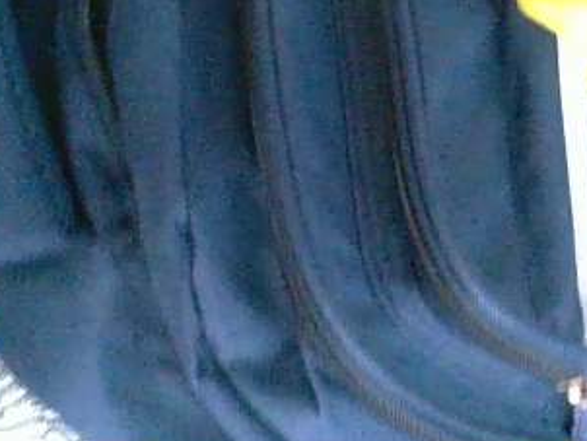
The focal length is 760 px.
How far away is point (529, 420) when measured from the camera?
0.22m

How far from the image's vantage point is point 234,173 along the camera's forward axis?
0.658ft

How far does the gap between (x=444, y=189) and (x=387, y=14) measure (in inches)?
2.07

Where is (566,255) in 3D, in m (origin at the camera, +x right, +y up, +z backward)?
(0.075, -0.010, -0.205)

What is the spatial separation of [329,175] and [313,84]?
0.03 meters

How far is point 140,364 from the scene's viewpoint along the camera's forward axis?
22.0 cm

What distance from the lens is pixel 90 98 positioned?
0.21 meters

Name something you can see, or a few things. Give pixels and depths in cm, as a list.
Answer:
- student bag (259, 177): 20.0 cm

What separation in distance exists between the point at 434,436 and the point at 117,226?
0.10 metres

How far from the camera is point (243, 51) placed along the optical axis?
0.682ft

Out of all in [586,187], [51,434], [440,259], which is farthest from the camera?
[51,434]

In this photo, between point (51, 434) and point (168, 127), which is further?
point (51, 434)

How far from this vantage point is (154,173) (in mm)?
194

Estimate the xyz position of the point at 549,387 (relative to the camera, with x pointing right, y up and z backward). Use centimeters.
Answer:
(7.3, -4.8, -21.4)

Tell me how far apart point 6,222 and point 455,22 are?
0.14m

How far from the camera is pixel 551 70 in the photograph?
0.21 metres

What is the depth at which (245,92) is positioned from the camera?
0.675 ft

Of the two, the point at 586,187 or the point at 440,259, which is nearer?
the point at 440,259
